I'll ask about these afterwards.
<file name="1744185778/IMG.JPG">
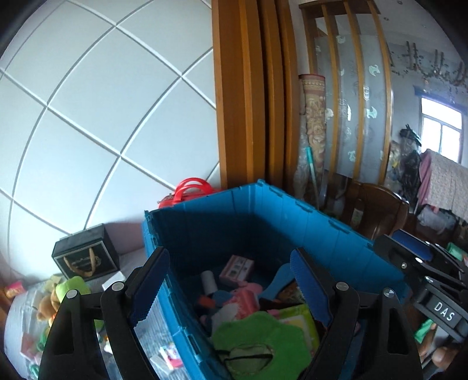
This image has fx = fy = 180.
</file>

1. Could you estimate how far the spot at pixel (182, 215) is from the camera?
0.535 metres
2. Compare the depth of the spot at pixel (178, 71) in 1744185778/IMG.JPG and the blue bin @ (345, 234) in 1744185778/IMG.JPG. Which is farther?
the spot at pixel (178, 71) in 1744185778/IMG.JPG
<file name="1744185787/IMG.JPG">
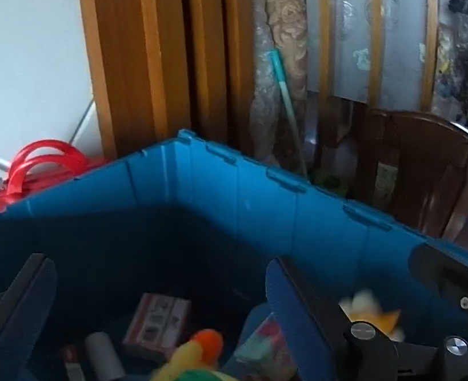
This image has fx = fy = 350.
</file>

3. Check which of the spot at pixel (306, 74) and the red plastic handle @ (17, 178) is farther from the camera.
the spot at pixel (306, 74)
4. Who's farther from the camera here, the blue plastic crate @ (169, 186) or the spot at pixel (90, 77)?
the spot at pixel (90, 77)
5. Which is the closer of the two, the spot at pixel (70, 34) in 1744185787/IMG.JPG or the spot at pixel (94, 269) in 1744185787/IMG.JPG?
the spot at pixel (94, 269) in 1744185787/IMG.JPG
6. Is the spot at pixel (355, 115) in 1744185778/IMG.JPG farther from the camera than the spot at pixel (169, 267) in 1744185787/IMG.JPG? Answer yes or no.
yes
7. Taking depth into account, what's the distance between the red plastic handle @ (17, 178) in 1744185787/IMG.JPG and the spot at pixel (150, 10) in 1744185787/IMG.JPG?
0.440 metres
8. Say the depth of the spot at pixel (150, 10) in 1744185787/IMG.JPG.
0.660 metres
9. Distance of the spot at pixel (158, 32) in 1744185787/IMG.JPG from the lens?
0.680 metres
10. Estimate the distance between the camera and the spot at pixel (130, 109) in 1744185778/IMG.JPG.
0.569 metres
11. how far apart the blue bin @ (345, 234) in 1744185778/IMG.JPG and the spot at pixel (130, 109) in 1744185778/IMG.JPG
0.824 metres
